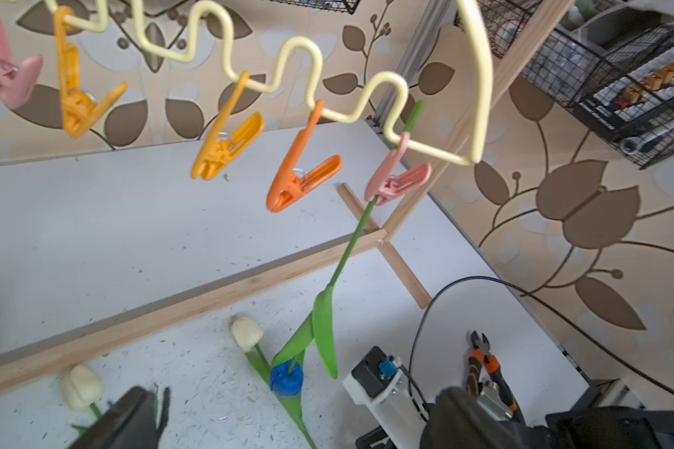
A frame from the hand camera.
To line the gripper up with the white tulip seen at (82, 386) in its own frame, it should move 241 millimetres left and 245 millimetres down.
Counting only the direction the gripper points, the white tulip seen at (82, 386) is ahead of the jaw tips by 192 millimetres.
